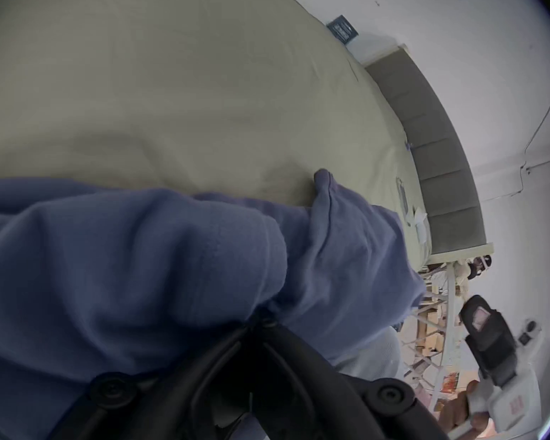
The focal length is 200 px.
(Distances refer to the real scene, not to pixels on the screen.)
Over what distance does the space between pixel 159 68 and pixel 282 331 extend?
16.4cm

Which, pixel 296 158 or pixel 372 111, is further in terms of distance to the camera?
pixel 372 111

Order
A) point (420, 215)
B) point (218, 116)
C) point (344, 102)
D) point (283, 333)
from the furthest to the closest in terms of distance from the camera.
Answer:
point (420, 215), point (344, 102), point (218, 116), point (283, 333)

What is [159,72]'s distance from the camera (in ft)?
0.300

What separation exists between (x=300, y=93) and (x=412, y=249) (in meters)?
0.554

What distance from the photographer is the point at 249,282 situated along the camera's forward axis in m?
0.082

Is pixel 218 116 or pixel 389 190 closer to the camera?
pixel 218 116

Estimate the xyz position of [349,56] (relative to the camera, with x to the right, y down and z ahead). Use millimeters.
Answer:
(327, -677, 627)

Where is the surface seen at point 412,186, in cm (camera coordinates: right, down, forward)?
(53.1, -12.8, 66.0)

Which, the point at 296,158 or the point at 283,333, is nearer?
the point at 283,333

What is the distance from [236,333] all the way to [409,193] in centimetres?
73.6

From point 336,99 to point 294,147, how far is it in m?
0.203

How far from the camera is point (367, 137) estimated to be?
0.364 metres

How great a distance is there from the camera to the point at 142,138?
84mm

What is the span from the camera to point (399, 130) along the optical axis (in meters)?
0.751

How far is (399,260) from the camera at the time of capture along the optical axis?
0.529 ft

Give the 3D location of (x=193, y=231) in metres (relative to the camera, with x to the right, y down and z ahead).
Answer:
(-0.033, 0.005, 0.076)

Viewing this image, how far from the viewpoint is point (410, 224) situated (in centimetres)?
54.9

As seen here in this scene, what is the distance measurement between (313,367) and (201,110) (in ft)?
0.474

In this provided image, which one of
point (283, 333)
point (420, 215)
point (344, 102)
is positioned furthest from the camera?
point (420, 215)

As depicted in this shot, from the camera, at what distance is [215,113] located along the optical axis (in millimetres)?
119

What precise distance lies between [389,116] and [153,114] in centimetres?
93.3

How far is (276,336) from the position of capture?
7.2 cm
